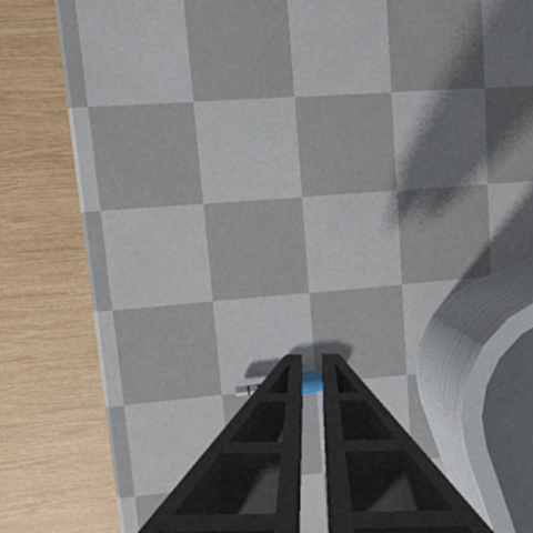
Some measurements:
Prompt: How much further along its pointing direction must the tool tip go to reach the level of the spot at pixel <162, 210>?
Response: 3.8cm

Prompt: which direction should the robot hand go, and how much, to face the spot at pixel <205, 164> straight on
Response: left by 3.6cm, up by 5.7cm

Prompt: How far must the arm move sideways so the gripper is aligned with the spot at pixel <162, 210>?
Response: left by 5.0cm

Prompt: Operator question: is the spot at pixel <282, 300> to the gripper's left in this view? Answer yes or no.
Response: yes

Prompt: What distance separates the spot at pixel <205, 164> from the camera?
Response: 16.1cm

